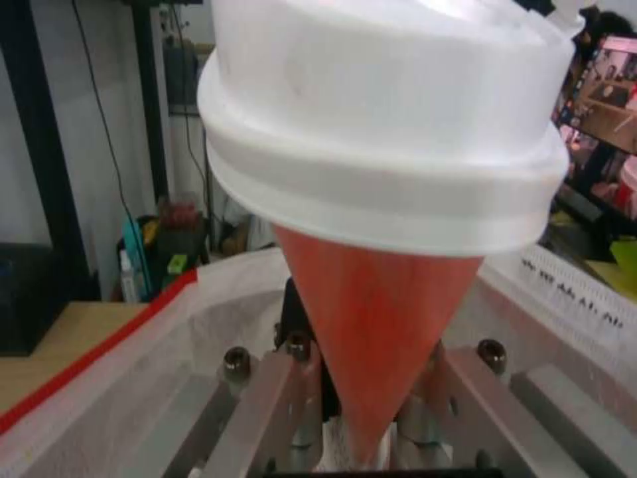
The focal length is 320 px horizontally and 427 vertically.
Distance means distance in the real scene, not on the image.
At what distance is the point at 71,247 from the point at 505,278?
839 millimetres

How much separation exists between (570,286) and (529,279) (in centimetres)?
2.5

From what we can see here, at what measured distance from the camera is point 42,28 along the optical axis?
0.704 m

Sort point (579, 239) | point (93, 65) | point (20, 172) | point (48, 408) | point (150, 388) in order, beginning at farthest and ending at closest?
point (579, 239) > point (93, 65) > point (20, 172) > point (150, 388) > point (48, 408)

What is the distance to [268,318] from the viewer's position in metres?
0.259

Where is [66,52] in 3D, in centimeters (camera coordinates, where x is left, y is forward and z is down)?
(61.4, 77.4, -34.9)

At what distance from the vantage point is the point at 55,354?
0.541 metres

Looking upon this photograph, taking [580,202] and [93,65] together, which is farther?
[580,202]

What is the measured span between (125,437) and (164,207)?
1006mm

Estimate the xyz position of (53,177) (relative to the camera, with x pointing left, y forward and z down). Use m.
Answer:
(0.552, 0.661, -0.102)

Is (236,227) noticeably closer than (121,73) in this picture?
No

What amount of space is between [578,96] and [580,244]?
39.9 centimetres

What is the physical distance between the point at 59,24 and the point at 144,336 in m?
0.855

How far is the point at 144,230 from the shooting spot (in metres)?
1.063

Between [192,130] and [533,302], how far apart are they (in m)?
1.597

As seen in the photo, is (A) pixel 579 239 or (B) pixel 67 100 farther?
(A) pixel 579 239

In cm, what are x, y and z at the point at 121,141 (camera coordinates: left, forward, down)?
(63.0, 101.5, -24.3)

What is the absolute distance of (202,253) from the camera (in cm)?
115.6

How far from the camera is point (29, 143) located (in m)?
0.627

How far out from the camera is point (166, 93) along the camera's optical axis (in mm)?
1410

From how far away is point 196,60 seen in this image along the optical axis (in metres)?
1.557

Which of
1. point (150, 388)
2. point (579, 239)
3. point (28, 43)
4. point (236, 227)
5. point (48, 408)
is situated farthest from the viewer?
point (236, 227)

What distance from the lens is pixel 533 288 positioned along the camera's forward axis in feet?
0.769
